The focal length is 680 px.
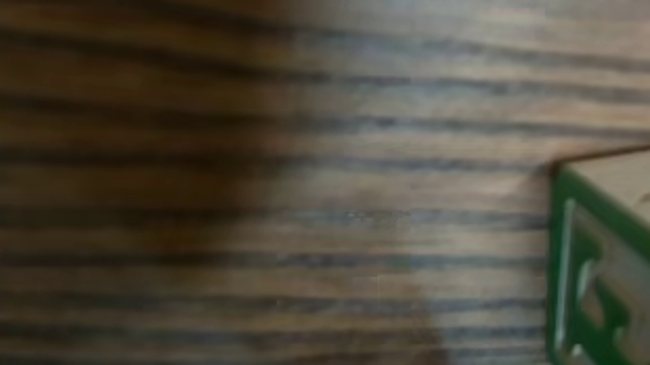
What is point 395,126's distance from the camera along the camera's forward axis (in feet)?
0.246

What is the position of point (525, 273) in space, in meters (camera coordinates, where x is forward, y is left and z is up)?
(0.084, -0.026, -0.012)

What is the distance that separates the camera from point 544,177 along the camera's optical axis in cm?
8.0

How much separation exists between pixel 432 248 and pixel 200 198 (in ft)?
0.090

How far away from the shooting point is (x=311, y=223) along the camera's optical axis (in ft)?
0.253

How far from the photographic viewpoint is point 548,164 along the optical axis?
8.0 cm

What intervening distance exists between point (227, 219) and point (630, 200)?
0.140 feet

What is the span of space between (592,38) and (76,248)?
2.37 inches

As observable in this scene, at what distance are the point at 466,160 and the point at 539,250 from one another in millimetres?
17

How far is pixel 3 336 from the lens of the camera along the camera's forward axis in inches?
2.99

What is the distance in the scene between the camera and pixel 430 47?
0.239 feet

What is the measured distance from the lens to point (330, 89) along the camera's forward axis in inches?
2.85

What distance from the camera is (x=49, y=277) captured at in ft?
0.245

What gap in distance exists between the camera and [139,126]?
71mm

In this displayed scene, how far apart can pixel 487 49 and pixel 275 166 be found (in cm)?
2.6

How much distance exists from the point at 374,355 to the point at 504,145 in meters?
0.031

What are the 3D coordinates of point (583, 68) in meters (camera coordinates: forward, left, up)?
(0.076, -0.030, 0.013)

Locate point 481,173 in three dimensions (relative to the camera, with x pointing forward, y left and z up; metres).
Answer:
(0.079, -0.018, 0.001)
